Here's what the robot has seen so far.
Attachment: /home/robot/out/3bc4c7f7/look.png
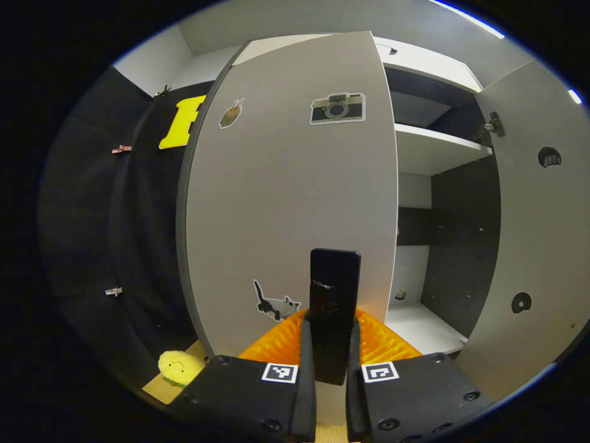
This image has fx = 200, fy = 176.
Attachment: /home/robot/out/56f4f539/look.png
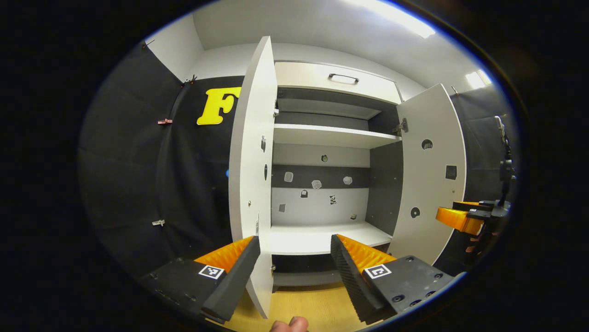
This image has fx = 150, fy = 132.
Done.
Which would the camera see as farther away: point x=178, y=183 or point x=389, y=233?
point x=178, y=183
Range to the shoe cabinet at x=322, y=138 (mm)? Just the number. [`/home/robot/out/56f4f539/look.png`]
557
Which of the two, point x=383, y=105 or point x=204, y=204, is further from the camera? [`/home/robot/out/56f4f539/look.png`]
point x=204, y=204
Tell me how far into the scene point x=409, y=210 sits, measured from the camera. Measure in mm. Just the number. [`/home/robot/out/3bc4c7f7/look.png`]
498
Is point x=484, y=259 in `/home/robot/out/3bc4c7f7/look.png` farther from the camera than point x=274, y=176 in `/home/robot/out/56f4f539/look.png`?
no
